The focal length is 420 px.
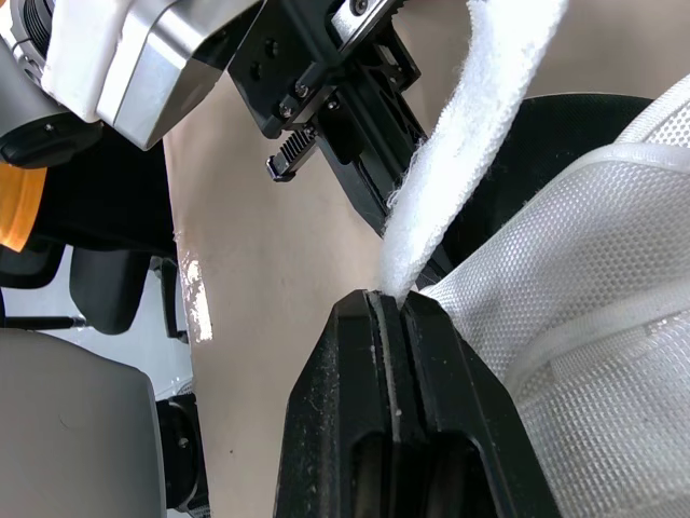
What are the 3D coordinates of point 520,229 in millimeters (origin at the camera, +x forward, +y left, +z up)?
(102, -42, 7)

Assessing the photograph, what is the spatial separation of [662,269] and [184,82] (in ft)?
0.373

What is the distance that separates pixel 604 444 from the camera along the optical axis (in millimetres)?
74

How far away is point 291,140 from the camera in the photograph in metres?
0.180

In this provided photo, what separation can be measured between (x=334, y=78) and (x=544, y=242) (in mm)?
77

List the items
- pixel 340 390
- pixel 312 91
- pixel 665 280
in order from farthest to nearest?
pixel 312 91 > pixel 665 280 > pixel 340 390

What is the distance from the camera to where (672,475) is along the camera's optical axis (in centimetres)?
6.7

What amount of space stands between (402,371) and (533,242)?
0.053 meters

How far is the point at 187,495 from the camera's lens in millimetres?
306

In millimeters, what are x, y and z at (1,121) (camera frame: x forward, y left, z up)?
(215, 179, 71)

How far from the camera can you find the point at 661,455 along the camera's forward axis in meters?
0.069

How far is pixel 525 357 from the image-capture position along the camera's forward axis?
0.092m

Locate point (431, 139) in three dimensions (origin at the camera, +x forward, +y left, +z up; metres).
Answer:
(0.082, -0.017, 0.023)

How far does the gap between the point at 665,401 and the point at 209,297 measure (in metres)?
0.280

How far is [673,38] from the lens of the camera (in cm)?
14.6

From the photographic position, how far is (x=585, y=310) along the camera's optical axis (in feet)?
0.293

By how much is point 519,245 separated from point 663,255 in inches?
1.12

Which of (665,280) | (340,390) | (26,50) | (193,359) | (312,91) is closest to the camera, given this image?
(340,390)

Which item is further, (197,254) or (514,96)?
(197,254)

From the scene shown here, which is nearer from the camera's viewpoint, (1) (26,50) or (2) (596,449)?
(2) (596,449)

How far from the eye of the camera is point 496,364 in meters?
0.097

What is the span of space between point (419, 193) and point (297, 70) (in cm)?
6.5

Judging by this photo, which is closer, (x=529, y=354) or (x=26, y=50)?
(x=529, y=354)
